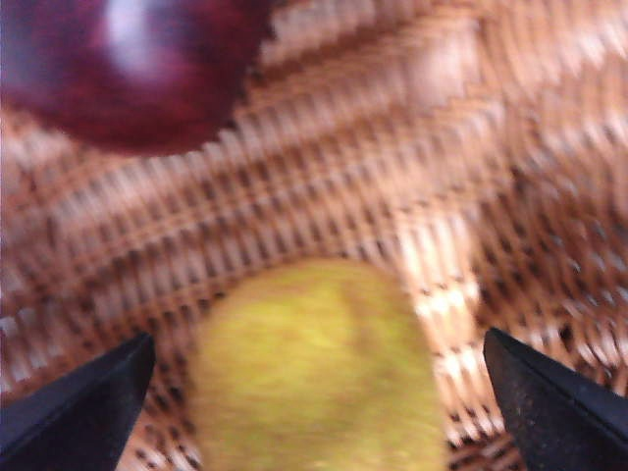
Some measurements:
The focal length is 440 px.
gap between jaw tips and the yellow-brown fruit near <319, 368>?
3.7 centimetres
